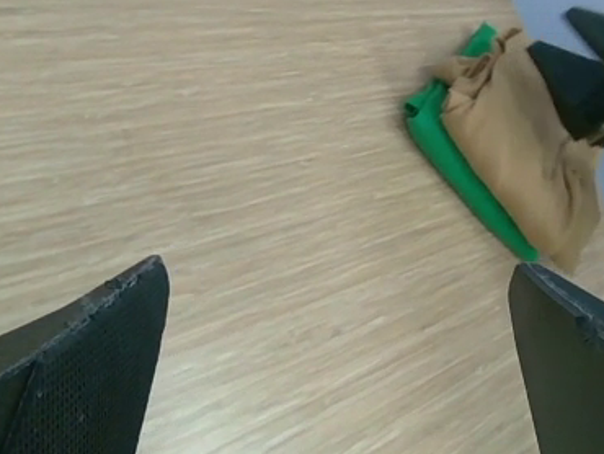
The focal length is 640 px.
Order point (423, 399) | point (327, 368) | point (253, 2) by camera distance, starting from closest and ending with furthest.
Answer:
point (327, 368) → point (423, 399) → point (253, 2)

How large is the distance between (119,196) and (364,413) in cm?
21.5

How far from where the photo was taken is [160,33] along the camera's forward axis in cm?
45.3

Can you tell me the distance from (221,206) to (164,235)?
4.6 cm

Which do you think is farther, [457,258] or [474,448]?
[457,258]

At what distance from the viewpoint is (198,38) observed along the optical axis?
1.533 ft

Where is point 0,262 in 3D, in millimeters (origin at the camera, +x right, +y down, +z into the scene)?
(-161, 18, 359)

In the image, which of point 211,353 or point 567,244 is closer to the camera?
point 211,353

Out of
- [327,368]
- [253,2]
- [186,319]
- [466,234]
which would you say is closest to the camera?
[186,319]

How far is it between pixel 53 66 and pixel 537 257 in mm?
413

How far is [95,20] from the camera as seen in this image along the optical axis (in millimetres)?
431

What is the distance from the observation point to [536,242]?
527 mm

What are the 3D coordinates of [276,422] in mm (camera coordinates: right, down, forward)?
(-15, 121, 407)

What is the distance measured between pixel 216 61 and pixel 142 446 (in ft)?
0.87

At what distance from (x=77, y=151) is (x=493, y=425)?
0.36 m

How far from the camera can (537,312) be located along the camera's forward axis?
0.421ft

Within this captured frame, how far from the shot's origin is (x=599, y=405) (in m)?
0.10

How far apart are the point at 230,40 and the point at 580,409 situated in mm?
425

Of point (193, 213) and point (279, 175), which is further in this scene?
point (279, 175)

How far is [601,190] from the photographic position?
69.2 centimetres

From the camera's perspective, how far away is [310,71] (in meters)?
0.51

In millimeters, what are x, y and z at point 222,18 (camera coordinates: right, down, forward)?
(-59, -157, 483)

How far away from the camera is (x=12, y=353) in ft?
0.31
